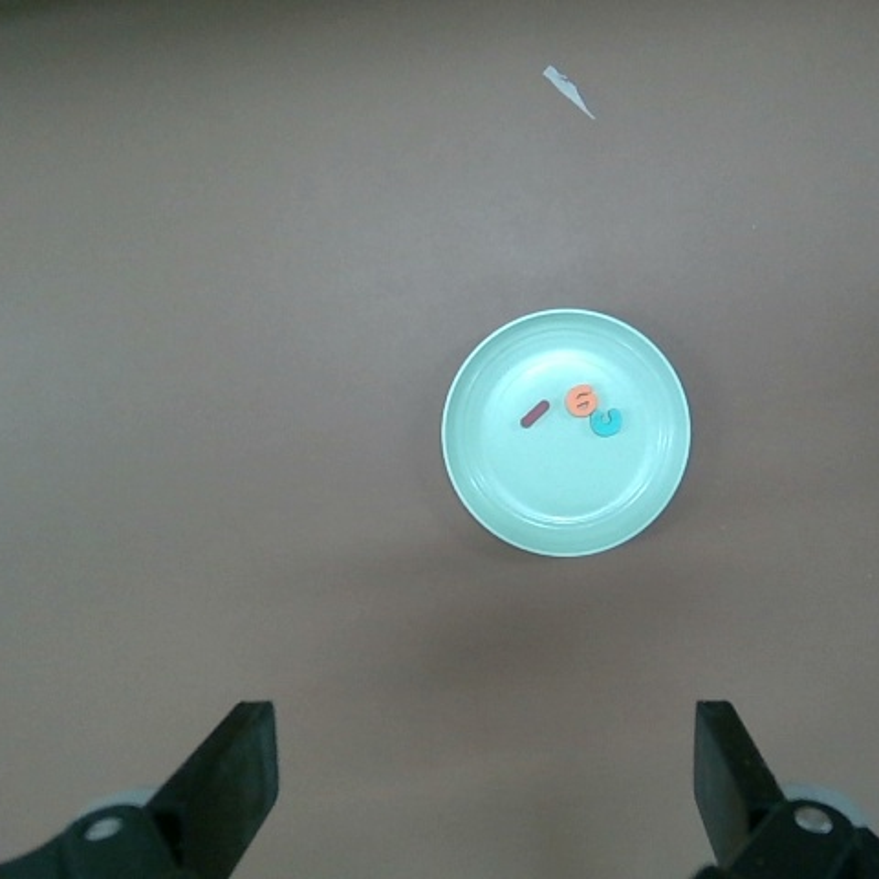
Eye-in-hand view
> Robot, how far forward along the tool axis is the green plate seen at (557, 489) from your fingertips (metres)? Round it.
0.42 m forward.
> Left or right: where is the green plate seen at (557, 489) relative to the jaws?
Should be right.
